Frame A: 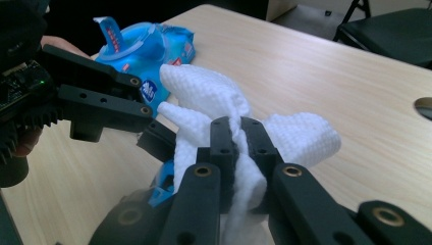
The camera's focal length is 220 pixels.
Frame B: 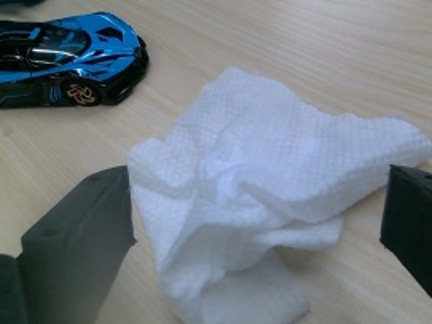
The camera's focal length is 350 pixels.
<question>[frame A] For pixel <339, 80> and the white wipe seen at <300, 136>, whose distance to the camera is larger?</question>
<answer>pixel <339, 80></answer>
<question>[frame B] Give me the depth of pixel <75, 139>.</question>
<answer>about 8.2 inches</answer>
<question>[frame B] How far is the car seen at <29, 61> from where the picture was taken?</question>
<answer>about 8.6 inches</answer>
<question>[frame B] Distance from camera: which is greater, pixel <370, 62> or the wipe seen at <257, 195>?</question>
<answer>pixel <370, 62></answer>
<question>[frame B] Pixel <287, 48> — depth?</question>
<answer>about 8.9 inches</answer>
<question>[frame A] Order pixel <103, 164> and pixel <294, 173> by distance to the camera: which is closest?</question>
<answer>pixel <294, 173></answer>
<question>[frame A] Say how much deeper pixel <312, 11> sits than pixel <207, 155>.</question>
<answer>about 69.3 inches</answer>
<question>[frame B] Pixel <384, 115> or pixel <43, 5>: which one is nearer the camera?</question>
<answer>pixel <384, 115></answer>
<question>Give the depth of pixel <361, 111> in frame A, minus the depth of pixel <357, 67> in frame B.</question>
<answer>3.3 inches</answer>
